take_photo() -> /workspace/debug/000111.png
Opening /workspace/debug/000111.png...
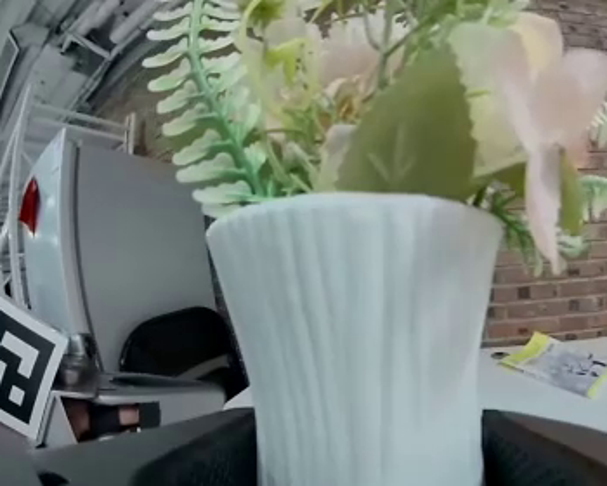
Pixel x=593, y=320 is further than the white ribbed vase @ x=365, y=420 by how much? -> 418 millimeters more distance.
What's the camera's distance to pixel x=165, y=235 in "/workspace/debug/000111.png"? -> The camera is 922 millimeters from pixel x=165, y=235 in "/workspace/debug/000111.png".
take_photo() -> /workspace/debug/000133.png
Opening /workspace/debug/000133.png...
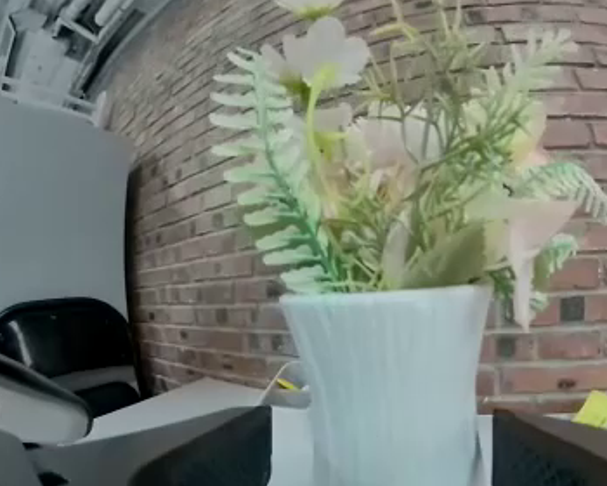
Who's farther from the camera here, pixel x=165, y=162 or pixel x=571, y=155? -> Pixel x=165, y=162 is deeper.
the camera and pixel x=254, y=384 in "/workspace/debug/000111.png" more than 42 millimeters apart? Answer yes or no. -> Yes
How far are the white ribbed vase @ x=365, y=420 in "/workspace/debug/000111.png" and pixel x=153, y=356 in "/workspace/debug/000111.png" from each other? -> ~879 millimeters
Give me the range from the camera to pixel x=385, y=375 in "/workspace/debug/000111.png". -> 47 millimeters from the camera.
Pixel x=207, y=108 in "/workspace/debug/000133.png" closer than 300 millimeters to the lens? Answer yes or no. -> No
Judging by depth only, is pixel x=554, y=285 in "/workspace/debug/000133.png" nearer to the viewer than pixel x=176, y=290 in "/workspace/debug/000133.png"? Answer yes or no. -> Yes
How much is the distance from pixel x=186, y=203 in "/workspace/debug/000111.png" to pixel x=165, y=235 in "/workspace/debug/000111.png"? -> Approximately 155 millimeters.
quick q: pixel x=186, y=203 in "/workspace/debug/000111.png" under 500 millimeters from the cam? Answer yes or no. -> No
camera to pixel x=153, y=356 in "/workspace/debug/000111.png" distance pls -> The camera is 730 millimeters from pixel x=153, y=356 in "/workspace/debug/000111.png".
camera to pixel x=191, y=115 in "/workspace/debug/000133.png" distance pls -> It's roughly 800 millimeters from the lens.
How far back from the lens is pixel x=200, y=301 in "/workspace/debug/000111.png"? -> About 987 millimeters from the camera.
